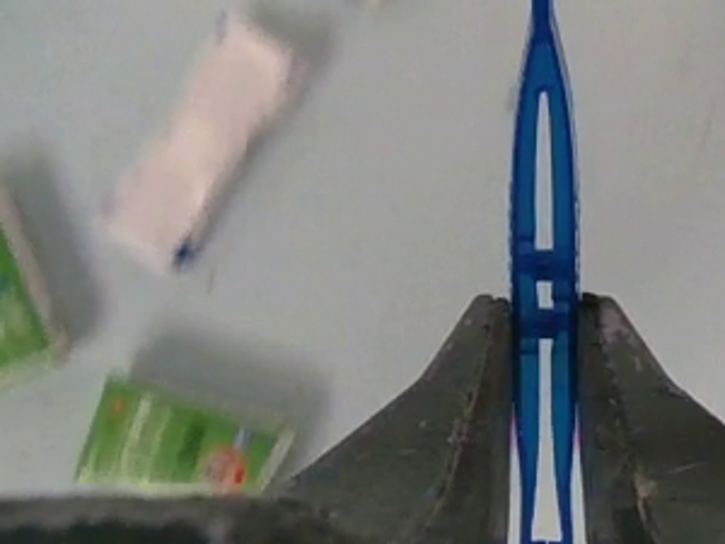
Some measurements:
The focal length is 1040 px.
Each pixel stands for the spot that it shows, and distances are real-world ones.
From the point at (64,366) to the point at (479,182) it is 0.154 m.
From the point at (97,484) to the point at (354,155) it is 0.136 m.
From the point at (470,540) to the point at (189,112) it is 0.306 m.
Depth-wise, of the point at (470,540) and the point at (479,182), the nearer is the point at (470,540).
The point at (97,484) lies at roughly 0.360 m from the camera.
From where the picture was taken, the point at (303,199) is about 0.371 m away.
